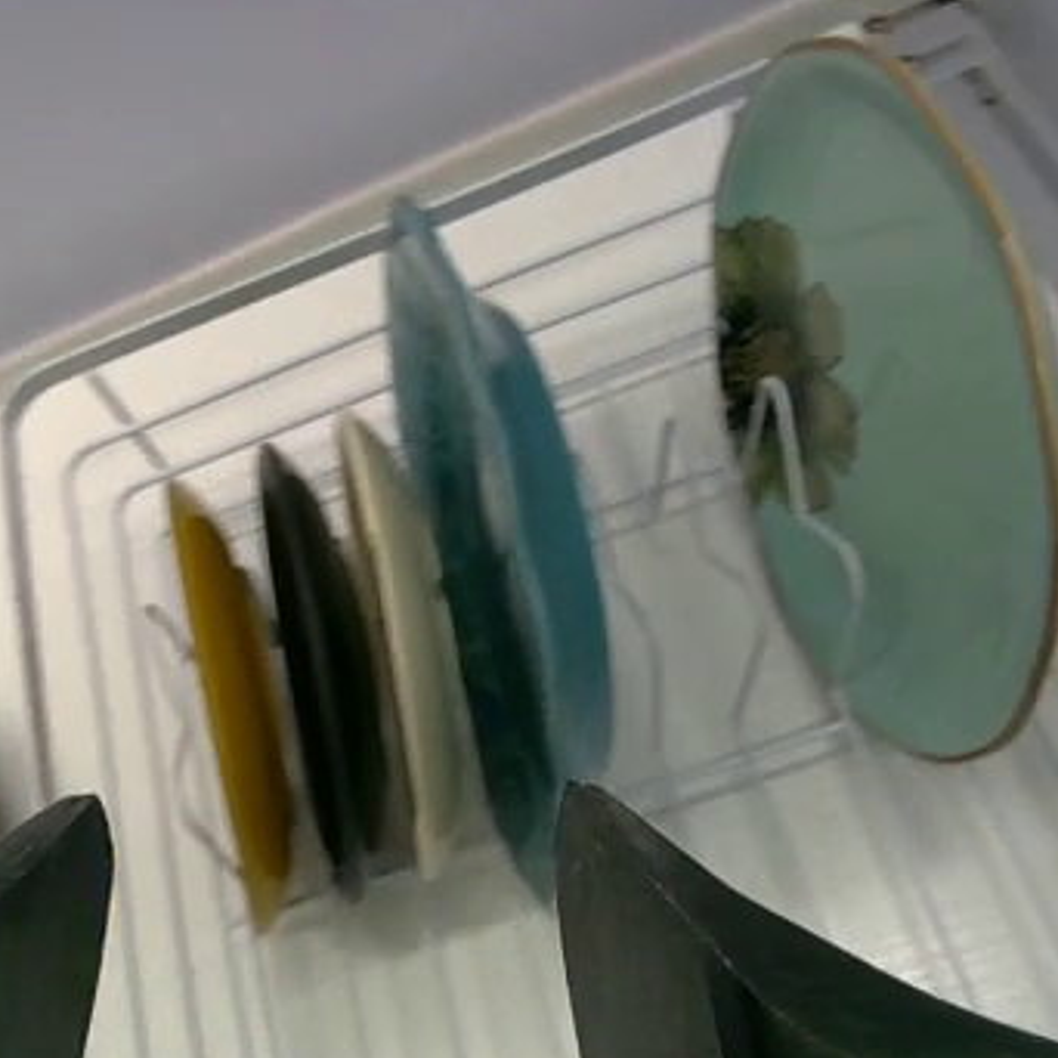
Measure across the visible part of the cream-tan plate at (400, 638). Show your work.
Physical size ≈ 12.3 cm
Edge pixels: (369, 424), (454, 846)
Size in the image = sqrt((454 - 369)^2 + (846 - 424)^2) = 430 px
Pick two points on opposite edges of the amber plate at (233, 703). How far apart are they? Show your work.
Physical size ≈ 12.5 cm
Edge pixels: (206, 506), (279, 911)
Size in the image = sqrt((279 - 206)^2 + (911 - 506)^2) = 412 px
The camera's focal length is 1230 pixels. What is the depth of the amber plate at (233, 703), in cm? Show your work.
Distance from the camera = focal length * physical size / size in the image = 1230 * 12.5 / 412 = 37.3 cm
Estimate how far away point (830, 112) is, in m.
0.310
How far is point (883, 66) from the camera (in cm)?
26.8
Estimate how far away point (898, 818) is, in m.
0.396
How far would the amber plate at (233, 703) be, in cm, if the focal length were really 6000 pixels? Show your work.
Distance from the camera = focal length * physical size / size in the image = 6000 * 12.5 / 412 = 182.0 cm
